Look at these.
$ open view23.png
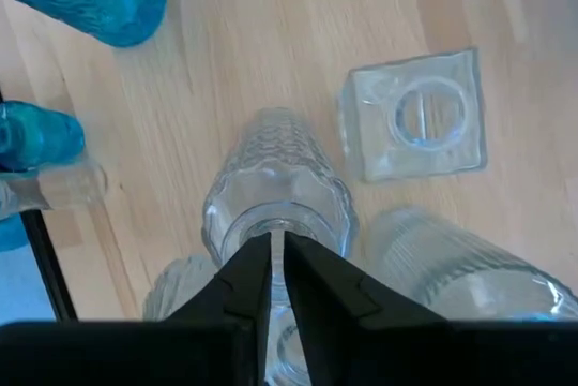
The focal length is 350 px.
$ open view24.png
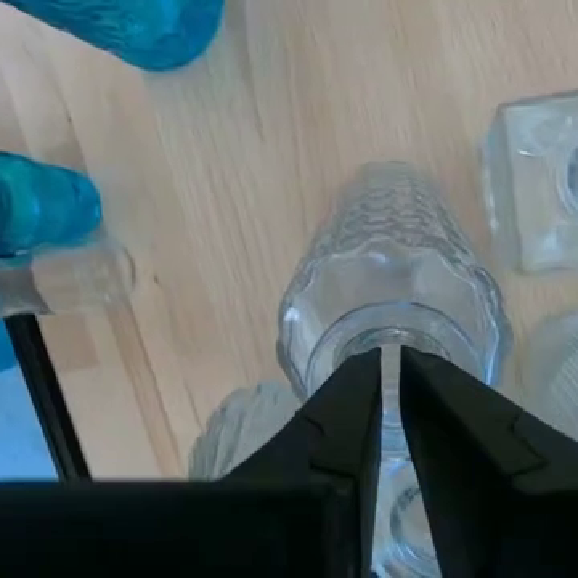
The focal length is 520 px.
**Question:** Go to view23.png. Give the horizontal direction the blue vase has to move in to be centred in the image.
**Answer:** right

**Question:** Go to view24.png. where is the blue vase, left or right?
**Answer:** left

